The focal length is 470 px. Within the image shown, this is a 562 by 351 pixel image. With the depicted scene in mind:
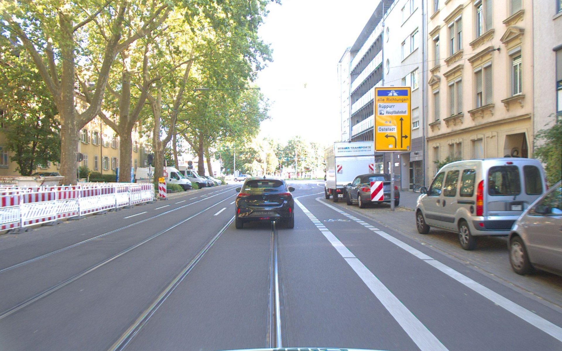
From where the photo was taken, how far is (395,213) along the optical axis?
17.2 meters

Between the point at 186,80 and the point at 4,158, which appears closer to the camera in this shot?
the point at 4,158

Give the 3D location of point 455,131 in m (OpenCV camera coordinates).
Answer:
(9.79, -2.27, 27.15)

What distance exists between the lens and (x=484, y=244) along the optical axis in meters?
9.03

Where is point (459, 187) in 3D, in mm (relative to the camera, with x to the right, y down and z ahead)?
(3710, 307, 10068)

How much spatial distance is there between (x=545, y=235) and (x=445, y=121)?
75.7ft

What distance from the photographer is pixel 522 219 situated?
736 cm

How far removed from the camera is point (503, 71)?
859 inches

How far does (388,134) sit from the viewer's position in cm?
1918

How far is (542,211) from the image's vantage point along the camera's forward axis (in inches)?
260

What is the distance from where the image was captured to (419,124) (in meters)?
34.0

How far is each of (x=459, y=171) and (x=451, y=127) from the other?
19.1 metres

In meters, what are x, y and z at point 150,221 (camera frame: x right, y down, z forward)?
(-4.50, 1.56, 15.73)

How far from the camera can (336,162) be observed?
25235 mm

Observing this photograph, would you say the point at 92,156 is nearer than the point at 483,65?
No

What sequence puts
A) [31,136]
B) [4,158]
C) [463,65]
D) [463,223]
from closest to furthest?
[463,223] → [463,65] → [31,136] → [4,158]

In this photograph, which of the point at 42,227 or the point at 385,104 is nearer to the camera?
the point at 42,227

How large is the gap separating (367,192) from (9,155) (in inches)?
1311

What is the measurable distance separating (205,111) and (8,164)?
1831 cm

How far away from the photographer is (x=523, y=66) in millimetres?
19998

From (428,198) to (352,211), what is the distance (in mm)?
7595

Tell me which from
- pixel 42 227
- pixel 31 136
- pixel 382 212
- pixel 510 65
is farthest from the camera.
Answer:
pixel 31 136

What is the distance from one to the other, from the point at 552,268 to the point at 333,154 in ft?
63.7
